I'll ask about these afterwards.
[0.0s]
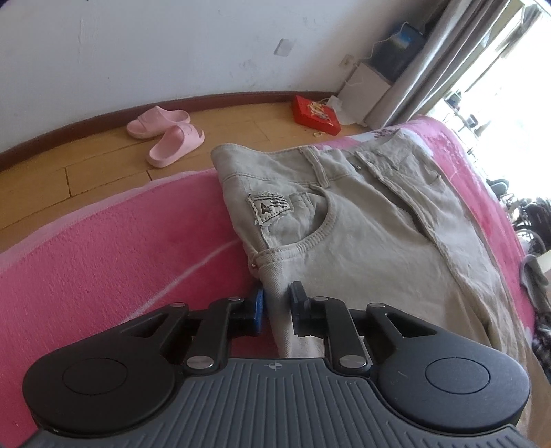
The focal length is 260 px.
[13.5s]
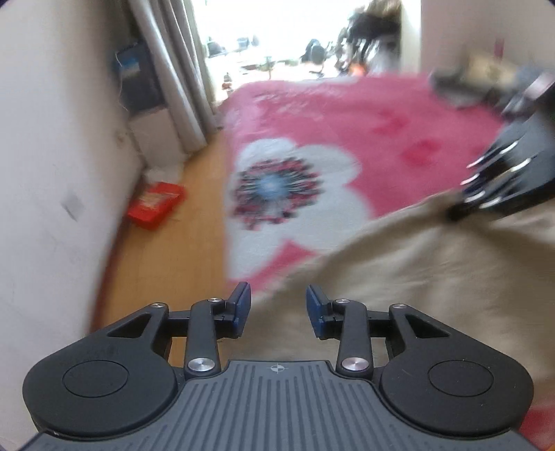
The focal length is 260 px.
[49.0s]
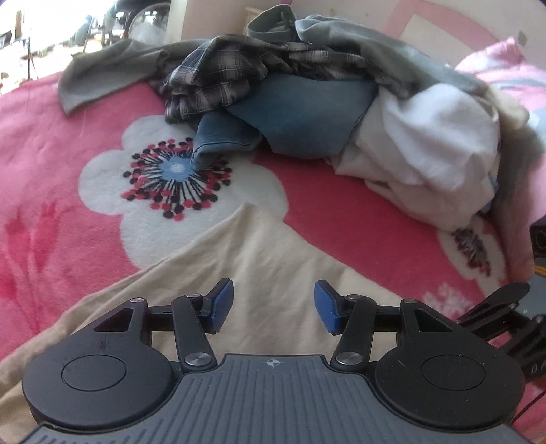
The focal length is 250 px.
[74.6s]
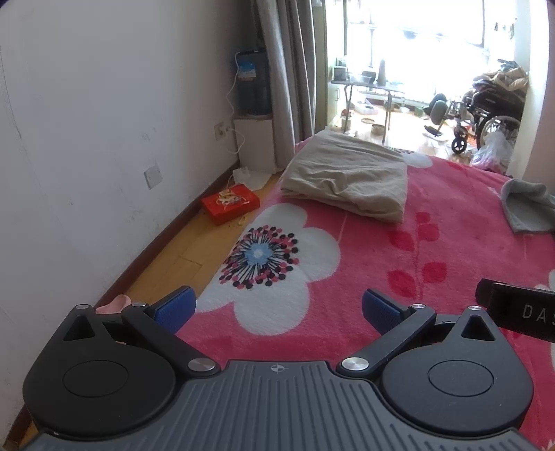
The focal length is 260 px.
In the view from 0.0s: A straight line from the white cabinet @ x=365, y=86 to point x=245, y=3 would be 98.3 cm long.
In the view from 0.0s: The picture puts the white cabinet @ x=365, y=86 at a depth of 136.8 cm.
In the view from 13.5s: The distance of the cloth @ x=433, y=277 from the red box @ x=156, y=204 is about 113.5 cm.
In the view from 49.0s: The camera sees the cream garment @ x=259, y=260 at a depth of 20.5 cm.
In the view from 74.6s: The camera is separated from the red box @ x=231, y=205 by 127.1 cm.
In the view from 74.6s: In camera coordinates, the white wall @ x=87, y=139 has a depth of 66.2 cm.
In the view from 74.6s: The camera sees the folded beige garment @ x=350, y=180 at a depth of 44.4 cm.
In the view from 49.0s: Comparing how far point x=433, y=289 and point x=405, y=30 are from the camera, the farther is point x=405, y=30.
